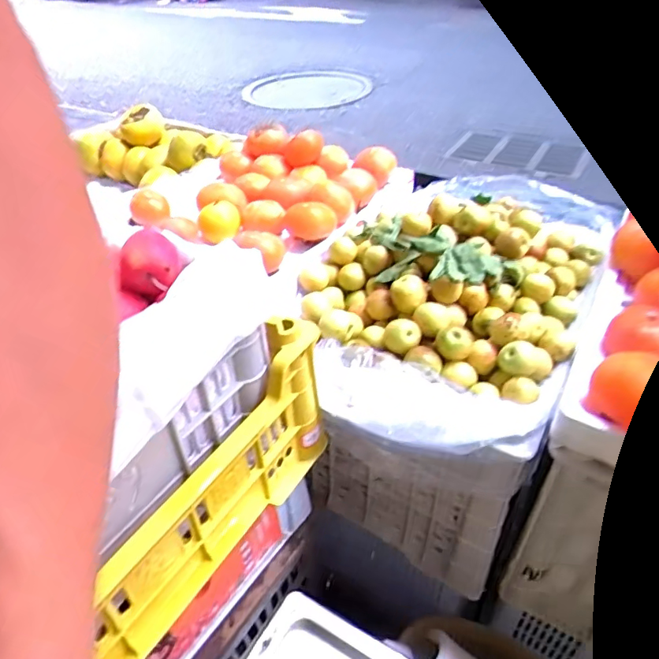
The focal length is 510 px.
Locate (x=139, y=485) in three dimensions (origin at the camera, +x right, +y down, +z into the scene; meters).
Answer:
(-0.120, 0.099, 0.322)

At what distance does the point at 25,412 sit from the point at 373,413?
29.8 cm

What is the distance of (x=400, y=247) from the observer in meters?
0.540

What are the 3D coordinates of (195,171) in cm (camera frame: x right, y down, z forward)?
(-21.2, -24.9, 80.6)

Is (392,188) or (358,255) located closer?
(358,255)

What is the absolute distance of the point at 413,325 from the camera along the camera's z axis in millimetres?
470

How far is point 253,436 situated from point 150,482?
7.8 centimetres

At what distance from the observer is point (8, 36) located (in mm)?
157

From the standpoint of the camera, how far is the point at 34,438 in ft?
0.509

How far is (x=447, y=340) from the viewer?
1.493ft

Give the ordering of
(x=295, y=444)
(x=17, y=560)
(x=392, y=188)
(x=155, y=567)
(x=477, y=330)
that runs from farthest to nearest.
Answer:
(x=392, y=188), (x=477, y=330), (x=295, y=444), (x=155, y=567), (x=17, y=560)

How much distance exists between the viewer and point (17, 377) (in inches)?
5.92

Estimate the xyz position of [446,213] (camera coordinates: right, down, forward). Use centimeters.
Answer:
(13.0, -12.9, 56.9)

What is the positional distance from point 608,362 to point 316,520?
0.371 meters

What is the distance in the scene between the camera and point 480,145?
8.547 feet

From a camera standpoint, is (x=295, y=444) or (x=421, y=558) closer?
(x=295, y=444)

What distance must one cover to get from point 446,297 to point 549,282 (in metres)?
0.123

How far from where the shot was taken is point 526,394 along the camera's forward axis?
0.428 m

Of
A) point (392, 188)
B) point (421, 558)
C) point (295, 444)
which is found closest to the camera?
point (295, 444)

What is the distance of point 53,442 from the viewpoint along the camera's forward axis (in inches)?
6.27

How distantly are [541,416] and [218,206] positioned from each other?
417mm

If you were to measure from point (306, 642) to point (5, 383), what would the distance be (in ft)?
1.186

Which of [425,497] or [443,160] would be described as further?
[443,160]
